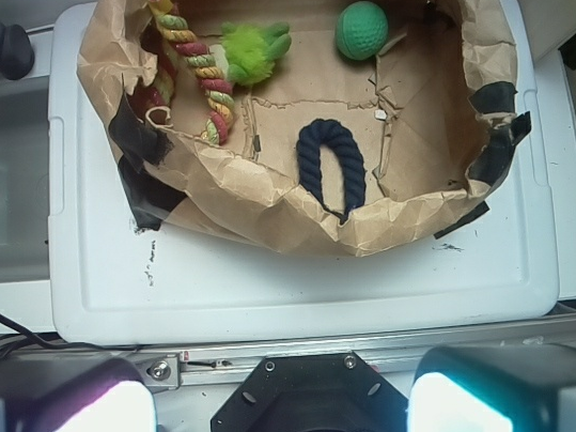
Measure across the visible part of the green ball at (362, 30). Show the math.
Actual size ~ 3.9 cm
Edges: (336, 30), (387, 30)
Apparent size = 387 - 336 = 51 px
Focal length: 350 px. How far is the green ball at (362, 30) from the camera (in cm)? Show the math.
Depth = focal length * actual size / apparent size = 350 * 3.9 / 51 = 26.8 cm
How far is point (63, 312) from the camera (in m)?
0.29
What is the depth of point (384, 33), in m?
0.26
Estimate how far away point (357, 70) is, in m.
0.29
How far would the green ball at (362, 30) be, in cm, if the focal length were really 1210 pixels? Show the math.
Depth = focal length * actual size / apparent size = 1210 * 3.9 / 51 = 92.5 cm
